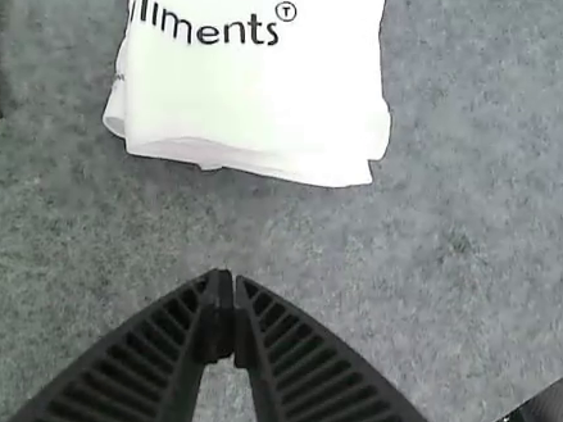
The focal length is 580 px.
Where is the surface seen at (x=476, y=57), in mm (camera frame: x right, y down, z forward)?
(135, -107, 400)

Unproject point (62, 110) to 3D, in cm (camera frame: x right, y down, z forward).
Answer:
(-10.9, -5.0, 28.4)

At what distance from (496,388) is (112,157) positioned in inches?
10.26

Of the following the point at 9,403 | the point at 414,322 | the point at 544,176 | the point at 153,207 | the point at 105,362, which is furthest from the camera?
the point at 544,176

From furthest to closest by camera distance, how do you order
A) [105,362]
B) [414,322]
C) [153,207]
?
1. [414,322]
2. [153,207]
3. [105,362]

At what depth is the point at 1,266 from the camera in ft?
0.86

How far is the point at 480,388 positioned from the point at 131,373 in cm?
29.8

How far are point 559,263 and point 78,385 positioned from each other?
14.56 inches

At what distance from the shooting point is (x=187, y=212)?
30.0 cm

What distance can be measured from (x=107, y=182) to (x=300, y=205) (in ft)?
0.35

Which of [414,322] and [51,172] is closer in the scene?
[51,172]

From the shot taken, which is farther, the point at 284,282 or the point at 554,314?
the point at 554,314

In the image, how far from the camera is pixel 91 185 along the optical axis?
28.3cm

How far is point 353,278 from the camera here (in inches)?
13.00

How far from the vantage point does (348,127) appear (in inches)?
12.20

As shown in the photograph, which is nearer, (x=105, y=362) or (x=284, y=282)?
(x=105, y=362)

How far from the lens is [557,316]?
38.2cm

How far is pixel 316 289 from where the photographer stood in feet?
1.05

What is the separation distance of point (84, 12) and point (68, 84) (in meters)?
0.04

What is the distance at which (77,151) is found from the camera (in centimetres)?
28.3

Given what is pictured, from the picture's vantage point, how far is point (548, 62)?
1.396 feet

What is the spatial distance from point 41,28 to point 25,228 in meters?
0.10

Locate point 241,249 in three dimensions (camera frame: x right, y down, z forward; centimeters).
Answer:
(-2.1, 2.0, 30.7)
